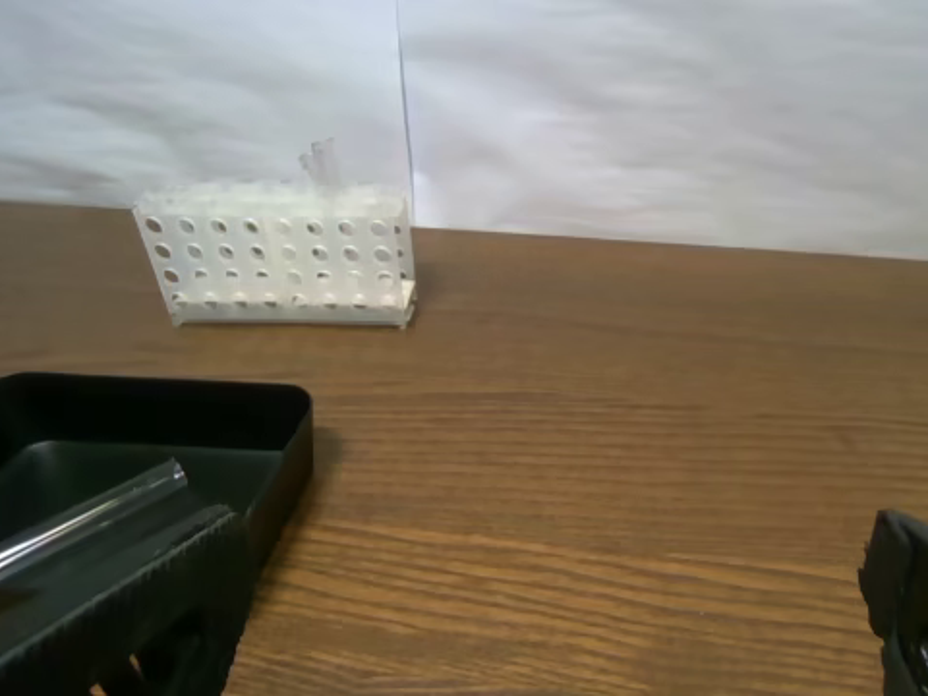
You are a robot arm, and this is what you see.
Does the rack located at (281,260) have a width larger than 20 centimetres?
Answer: no
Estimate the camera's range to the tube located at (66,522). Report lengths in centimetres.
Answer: 30.6 centimetres
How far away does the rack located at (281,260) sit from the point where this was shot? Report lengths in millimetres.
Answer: 457 millimetres
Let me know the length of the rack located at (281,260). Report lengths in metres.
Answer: 0.193 metres
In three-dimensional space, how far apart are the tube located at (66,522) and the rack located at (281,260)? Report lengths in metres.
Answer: 0.217 metres
